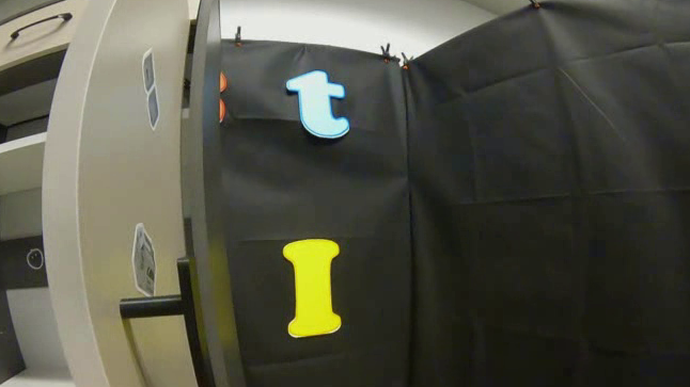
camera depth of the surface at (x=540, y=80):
0.76 m
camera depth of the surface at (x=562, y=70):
0.70 m
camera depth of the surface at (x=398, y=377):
0.99 m
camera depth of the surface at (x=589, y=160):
0.63 m
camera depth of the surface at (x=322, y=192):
1.03 m
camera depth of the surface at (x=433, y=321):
0.96 m
